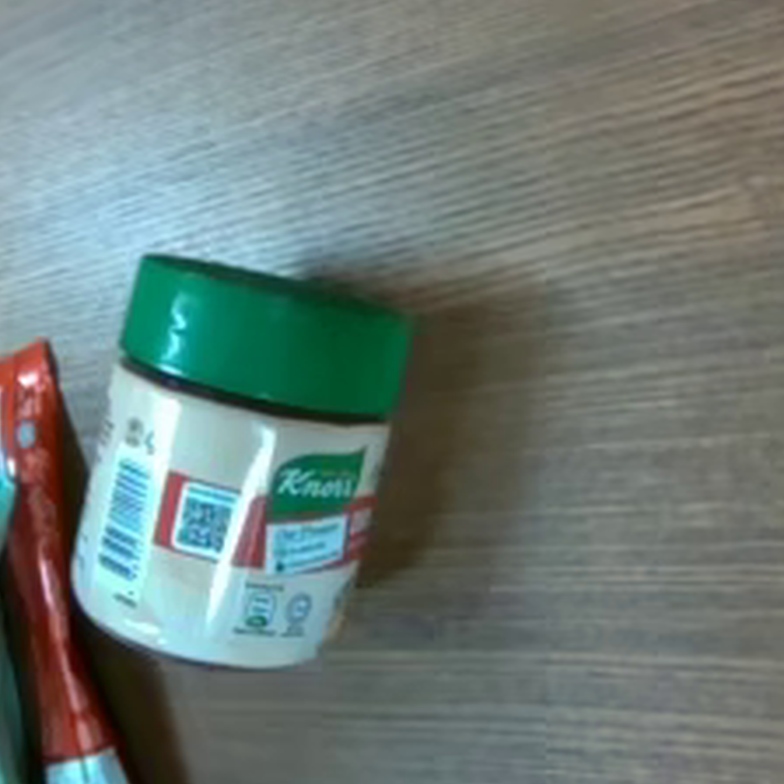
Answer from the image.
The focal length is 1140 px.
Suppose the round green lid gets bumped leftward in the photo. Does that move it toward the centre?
no
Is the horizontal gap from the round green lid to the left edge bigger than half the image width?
no
